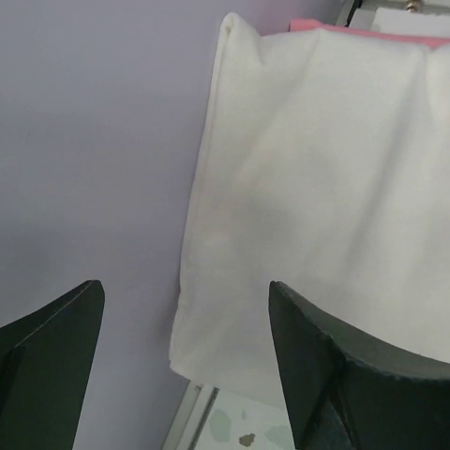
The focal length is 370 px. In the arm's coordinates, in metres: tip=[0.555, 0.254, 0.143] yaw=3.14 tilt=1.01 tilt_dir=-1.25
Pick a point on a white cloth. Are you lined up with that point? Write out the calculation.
White cloth: pixel (345, 187)
Going straight down, the gripper lands at: (244, 280)
Gap right in the image ≈ 0.057 m
Gap up in the image ≈ 0.050 m
Image right, in the arm's axes = (cos(yaw), sin(yaw)) = (cos(3.14), sin(3.14)) = (-1.000, 0.002)
Image up, in the arm's axes = (-sin(yaw), cos(yaw)) = (-0.002, -1.000)
Move = gap right · image right + gap up · image up = 0.057 · (-1.000, 0.002) + 0.050 · (-0.002, -1.000) = (-0.057, -0.050) m
Goal = tip + move = (0.555, 0.254) + (-0.057, -0.050) = (0.498, 0.204) m
Length of the move = √((-0.057)² + (-0.050)²) = 0.076 m
Lined up (within 0.02 m)? 0.076 ≥ 0.02, so no
